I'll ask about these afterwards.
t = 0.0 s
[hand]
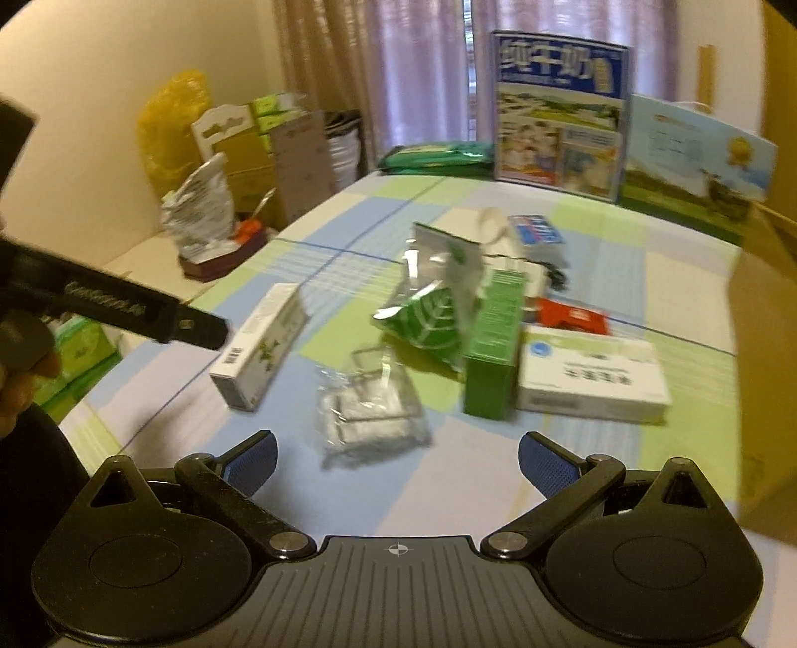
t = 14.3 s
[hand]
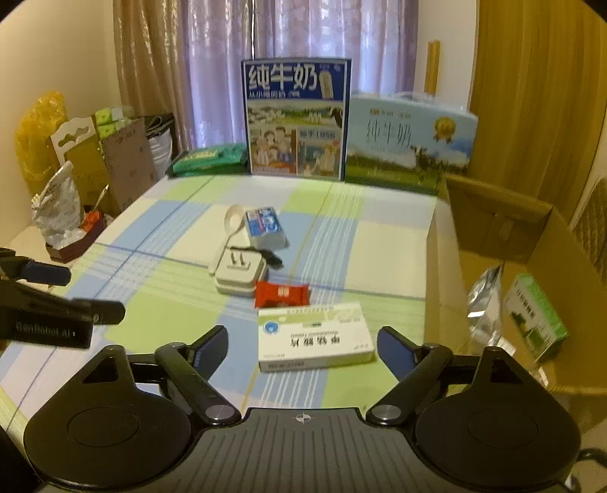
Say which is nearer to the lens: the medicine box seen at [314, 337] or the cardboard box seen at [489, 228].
The medicine box.

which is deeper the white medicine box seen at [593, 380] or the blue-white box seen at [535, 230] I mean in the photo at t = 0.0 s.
The blue-white box.

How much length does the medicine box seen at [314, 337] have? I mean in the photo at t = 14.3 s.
12.0 centimeters.

